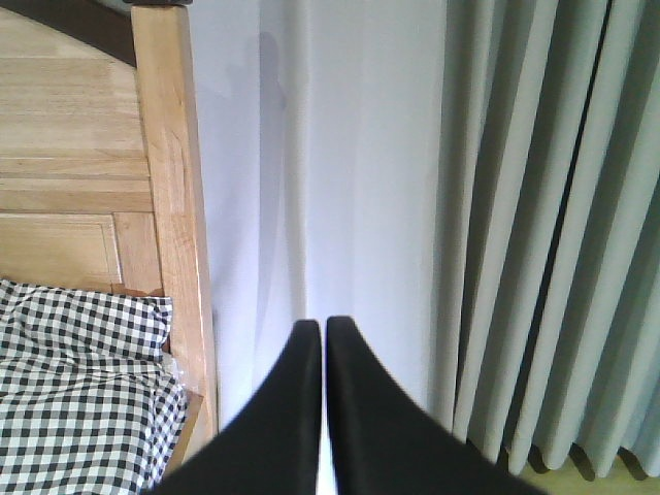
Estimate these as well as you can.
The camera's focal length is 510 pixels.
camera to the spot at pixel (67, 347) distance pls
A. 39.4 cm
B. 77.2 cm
B
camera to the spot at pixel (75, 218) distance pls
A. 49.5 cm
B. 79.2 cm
B
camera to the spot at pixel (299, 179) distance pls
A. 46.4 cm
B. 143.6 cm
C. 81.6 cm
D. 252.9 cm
C
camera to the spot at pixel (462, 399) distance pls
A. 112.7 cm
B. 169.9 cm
A
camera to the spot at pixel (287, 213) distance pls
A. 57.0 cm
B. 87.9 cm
B
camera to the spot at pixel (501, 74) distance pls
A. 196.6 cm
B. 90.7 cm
B
